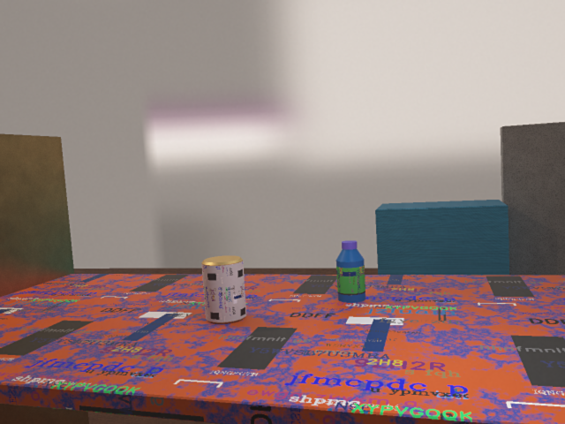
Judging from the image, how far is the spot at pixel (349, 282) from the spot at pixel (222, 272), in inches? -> 9.9
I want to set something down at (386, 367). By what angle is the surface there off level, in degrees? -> 0
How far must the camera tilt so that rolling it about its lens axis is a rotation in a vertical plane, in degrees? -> 5
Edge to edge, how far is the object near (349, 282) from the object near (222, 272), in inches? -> 7.4
